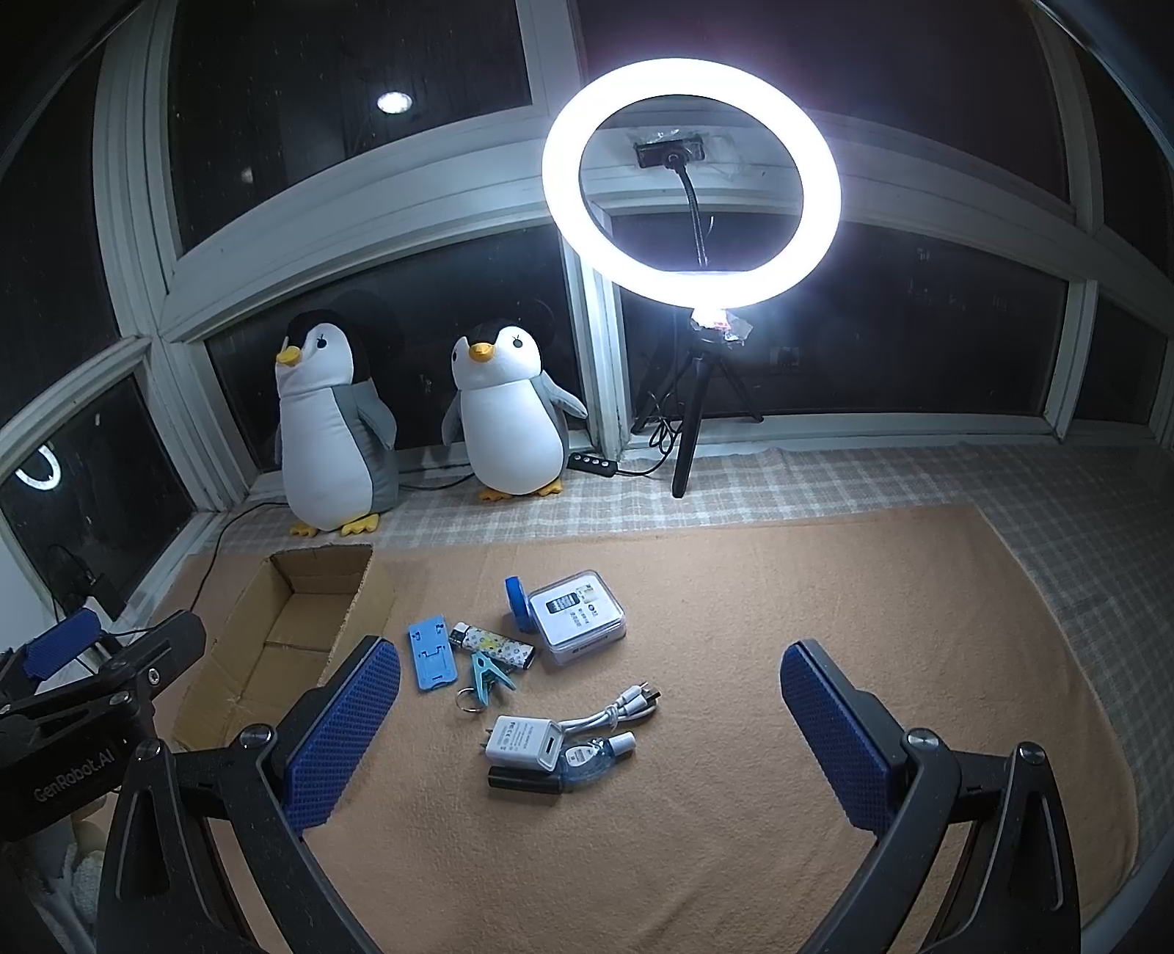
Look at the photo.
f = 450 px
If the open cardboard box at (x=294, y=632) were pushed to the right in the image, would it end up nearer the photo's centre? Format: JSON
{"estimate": "yes"}
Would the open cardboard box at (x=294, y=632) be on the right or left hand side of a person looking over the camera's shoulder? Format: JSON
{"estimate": "left"}
